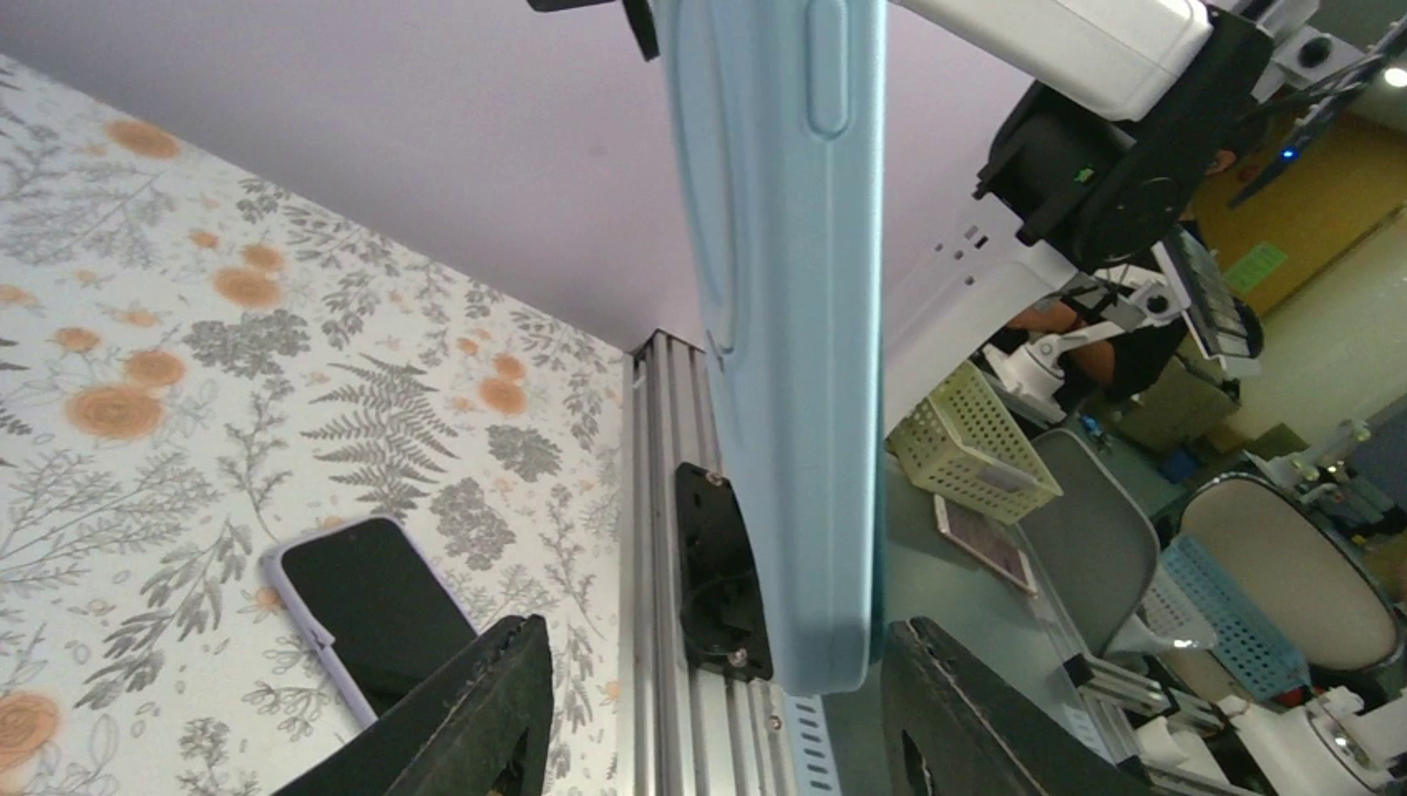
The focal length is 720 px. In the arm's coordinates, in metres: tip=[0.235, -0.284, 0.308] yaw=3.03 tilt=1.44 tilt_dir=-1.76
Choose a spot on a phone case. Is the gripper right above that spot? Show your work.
Phone case: pixel (319, 639)
Going straight down, the gripper lands at: (720, 655)
Gap right in the picture ≈ -0.054 m
Gap up in the picture ≈ 0.167 m
Picture right, in the arm's axes = (cos(yaw), sin(yaw)) = (cos(3.03), sin(3.03)) = (-0.994, 0.111)
Picture up, in the arm's axes = (-sin(yaw), cos(yaw)) = (-0.111, -0.994)
Move = gap right × picture right + gap up × picture up = -0.054 × (-0.994, 0.111) + 0.167 × (-0.111, -0.994) = (0.035, -0.172) m
Goal = tip + move = (0.235, -0.284) + (0.035, -0.172) = (0.270, -0.456) m
Length of the move = √(0.035² + (-0.172)²) = 0.176 m
Lined up (within 0.02 m)? 0.176 ≥ 0.02, so no
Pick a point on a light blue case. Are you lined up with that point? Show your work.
Light blue case: pixel (774, 62)
Going straight down, the gripper lands at: (720, 655)
Gap right in the picture ≈ -0.033 m (measured in the arm's xy plane; from this camera angle, the point appears right of the landing spot)
Gap up in the picture ≈ 0.008 m
Picture right, in the arm's axes = (cos(yaw), sin(yaw)) = (cos(3.03), sin(3.03)) = (-0.994, 0.111)
Picture up, in the arm's axes = (-sin(yaw), cos(yaw)) = (-0.111, -0.994)
Move = gap right × picture right + gap up × picture up = -0.033 × (-0.994, 0.111) + 0.008 × (-0.111, -0.994) = (0.032, -0.012) m
Goal = tip + move = (0.235, -0.284) + (0.032, -0.012) = (0.267, -0.296) m
Length of the move = √(0.032² + (-0.012)²) = 0.034 m
Lined up (within 0.02 m)? 0.034 ≥ 0.02, so no
